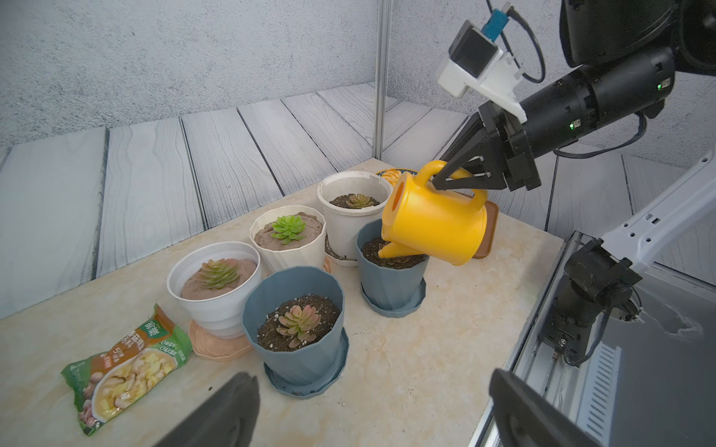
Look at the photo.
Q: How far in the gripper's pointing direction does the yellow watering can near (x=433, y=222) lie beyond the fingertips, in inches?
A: Around 9.0 in.
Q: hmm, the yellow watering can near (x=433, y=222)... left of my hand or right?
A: Right.
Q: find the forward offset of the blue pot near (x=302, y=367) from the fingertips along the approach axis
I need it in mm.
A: Around 157 mm.
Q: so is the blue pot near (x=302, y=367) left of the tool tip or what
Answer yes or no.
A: Yes.
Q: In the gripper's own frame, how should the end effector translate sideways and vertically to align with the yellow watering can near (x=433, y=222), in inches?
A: Right 3.4 in, then down 1.6 in.
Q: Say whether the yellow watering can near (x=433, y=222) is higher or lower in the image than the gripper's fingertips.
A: Higher.
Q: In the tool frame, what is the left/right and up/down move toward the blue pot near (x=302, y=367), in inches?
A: Left 3.3 in, then down 7.9 in.
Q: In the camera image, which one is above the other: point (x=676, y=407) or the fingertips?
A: The fingertips.
